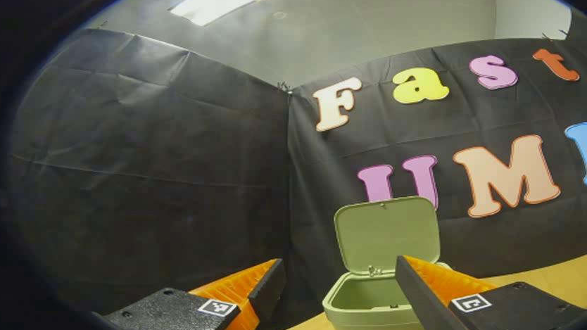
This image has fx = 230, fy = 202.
> Does the lid at pixel (387,233) fall at a range of less than 600 mm from the camera?
Yes
> Does the spot at (380,279) fall at a range of less than 500 mm from the camera?
Yes
> Does the spot at (228,144) fall at a range of less than 2000 mm from the camera?
Yes
